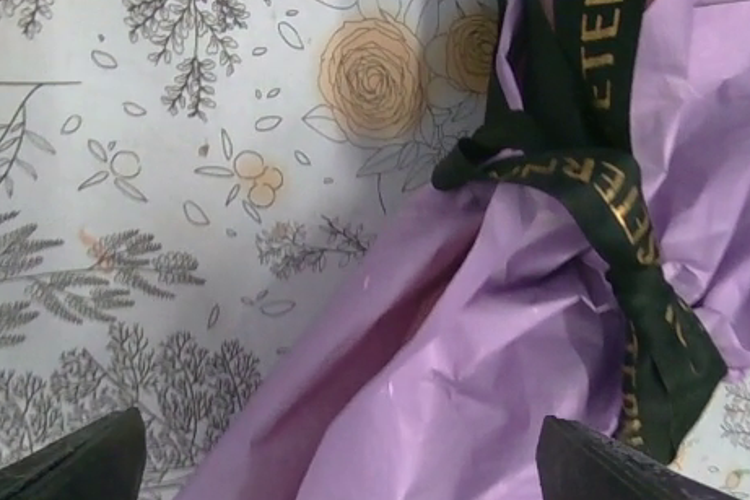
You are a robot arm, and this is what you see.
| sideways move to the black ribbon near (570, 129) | Right: 6.0cm. |
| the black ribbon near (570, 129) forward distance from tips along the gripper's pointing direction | 8.1cm. |
